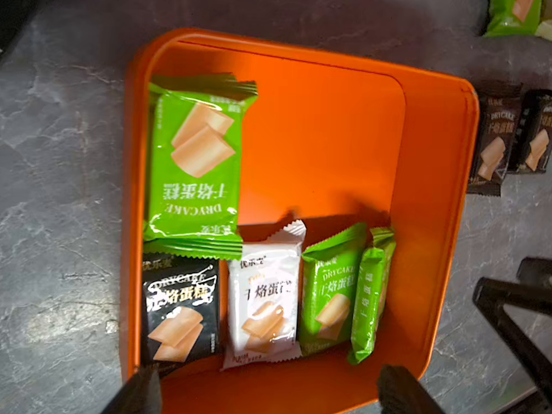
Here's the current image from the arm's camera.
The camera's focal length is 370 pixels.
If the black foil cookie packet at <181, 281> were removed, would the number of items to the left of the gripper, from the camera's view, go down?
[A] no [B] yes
B
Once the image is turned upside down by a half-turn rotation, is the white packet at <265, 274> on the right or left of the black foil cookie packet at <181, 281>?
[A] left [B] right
A
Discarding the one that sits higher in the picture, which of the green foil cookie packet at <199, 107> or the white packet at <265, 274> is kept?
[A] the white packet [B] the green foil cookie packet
A
